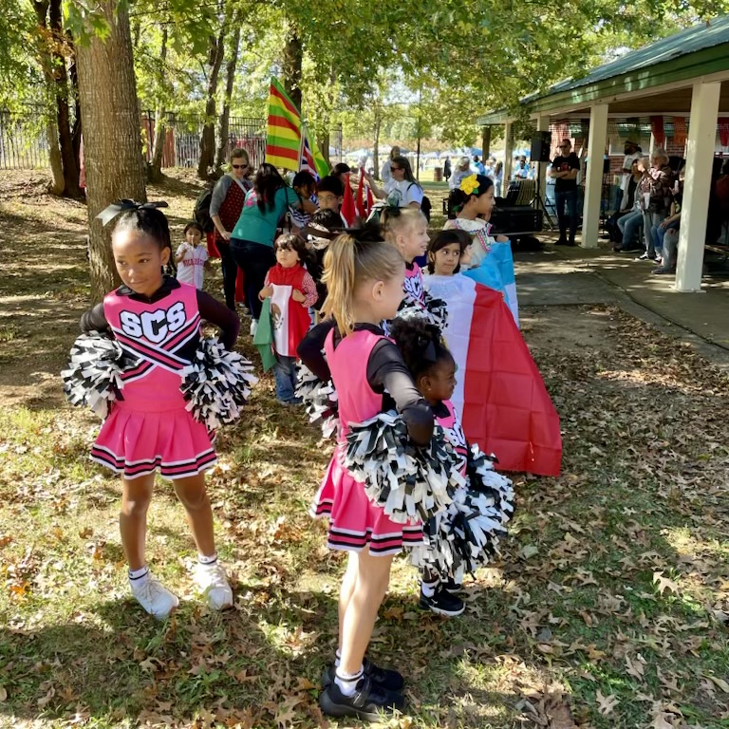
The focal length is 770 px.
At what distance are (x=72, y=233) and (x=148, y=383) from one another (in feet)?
45.6

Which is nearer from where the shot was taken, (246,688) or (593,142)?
(246,688)

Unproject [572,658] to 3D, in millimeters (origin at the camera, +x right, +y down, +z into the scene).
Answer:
(903, 1273, 3320)

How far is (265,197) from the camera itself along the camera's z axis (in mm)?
7230

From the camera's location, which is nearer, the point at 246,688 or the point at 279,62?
the point at 246,688

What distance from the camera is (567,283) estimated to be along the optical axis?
464 inches

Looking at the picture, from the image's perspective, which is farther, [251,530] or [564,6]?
[564,6]

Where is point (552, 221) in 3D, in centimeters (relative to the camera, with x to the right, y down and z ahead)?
(498, -378, 2025)

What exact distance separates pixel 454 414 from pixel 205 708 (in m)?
1.57

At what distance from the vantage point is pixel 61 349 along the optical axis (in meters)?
7.67

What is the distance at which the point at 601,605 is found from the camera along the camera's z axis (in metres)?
3.68

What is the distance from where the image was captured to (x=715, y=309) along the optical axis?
950 cm

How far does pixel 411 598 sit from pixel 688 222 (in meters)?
8.40

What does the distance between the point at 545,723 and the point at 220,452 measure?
3198mm

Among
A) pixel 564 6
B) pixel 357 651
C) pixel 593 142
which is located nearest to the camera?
pixel 357 651

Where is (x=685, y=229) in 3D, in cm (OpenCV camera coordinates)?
(437, -184, 1042)

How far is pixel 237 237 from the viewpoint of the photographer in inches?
286

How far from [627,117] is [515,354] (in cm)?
1945

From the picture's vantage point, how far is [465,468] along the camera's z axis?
3.29 metres

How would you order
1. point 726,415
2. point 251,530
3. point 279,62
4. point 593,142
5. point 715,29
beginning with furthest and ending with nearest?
1. point 279,62
2. point 593,142
3. point 715,29
4. point 726,415
5. point 251,530

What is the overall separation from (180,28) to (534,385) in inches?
193

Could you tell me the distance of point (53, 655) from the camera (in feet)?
10.9

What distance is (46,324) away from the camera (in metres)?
8.69
